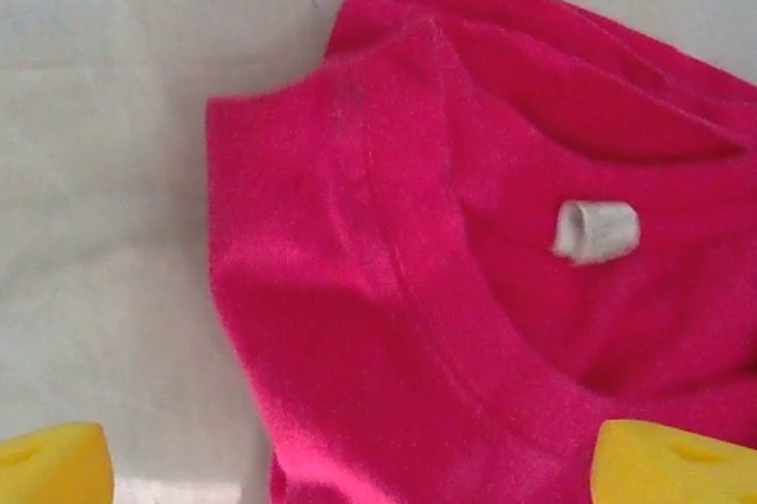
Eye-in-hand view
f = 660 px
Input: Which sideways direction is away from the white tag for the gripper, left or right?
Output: left
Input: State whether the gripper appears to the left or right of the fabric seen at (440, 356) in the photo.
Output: left
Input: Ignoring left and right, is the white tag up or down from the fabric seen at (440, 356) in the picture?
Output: up
